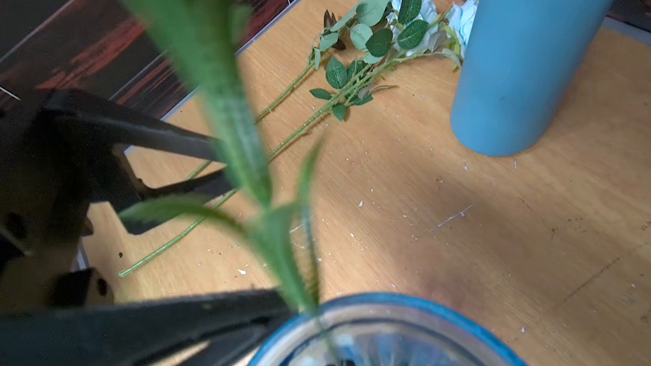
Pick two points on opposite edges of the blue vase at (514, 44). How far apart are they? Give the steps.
Actual span ≈ 8.6 cm
Edges: (473, 24), (573, 74)
Span in the image = √((573 − 473)² + (74 − 24)²) = 112 px
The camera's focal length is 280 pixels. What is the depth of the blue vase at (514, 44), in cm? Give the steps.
Distance from the camera = focal length × actual span ÷ span in the image = 280 × 8.6 ÷ 112 = 21.5 cm
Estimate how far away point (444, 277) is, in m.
0.287
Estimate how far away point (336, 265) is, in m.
0.319
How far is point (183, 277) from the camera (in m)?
0.365
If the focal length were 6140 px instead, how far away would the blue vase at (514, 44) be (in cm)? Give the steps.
Distance from the camera = focal length × actual span ÷ span in the image = 6140 × 8.6 ÷ 112 = 471.5 cm
